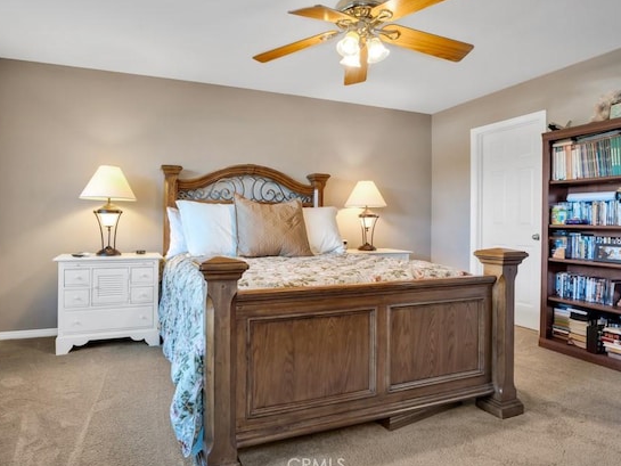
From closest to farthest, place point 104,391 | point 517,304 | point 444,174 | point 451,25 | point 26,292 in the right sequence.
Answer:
point 104,391 < point 451,25 < point 26,292 < point 517,304 < point 444,174

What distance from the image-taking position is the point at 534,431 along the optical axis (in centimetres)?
201

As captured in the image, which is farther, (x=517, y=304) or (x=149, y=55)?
(x=517, y=304)

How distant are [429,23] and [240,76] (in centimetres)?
176

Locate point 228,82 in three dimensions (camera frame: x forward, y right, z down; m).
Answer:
(3.87, -0.82, -1.49)

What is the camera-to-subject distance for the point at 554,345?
10.9 ft

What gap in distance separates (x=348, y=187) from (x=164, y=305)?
96.7 inches

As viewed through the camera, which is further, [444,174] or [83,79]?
[444,174]

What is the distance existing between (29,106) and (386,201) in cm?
376

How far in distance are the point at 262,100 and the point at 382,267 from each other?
2.50m

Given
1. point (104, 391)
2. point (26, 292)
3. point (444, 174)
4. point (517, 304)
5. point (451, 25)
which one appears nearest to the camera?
point (104, 391)

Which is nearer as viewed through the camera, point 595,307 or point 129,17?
point 129,17

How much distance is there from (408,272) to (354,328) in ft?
1.63

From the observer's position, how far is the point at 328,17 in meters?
2.11

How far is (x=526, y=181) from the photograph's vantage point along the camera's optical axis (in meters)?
4.02

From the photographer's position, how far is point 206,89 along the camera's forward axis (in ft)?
12.8

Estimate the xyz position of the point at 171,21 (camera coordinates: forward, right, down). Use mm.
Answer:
(2669, -959, -1460)

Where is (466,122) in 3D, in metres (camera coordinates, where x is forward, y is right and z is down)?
(4.58, 1.78, -1.26)

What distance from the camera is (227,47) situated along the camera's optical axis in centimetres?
310

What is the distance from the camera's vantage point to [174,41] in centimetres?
297

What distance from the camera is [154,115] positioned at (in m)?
3.70

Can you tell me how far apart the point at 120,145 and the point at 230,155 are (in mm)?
1039

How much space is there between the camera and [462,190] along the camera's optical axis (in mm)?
4678
